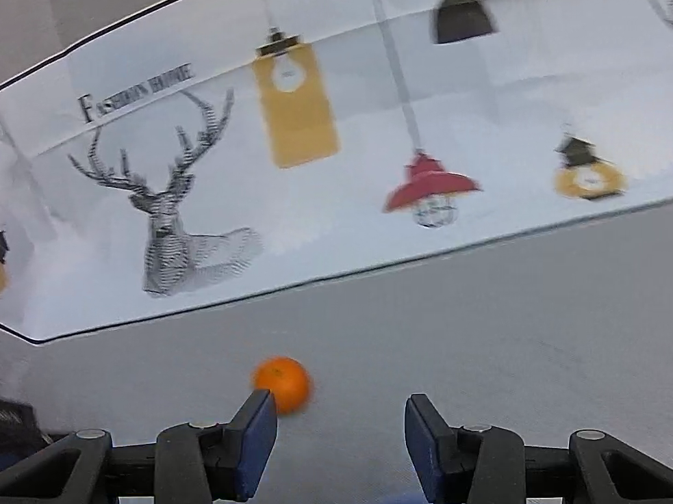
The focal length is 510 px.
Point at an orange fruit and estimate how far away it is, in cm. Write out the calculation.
Location: (283, 376)
Opposite edges: (264, 362), (303, 403)
Apparent span = sqrt((303 - 264)**2 + (403 - 362)**2) = 57 px
Actual span ~ 3.7 cm
Depth = focal length * actual span / apparent span = 510 * 3.7 / 57 = 33.1 cm
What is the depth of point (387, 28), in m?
0.418
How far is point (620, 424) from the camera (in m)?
0.253
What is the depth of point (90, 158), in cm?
49.2
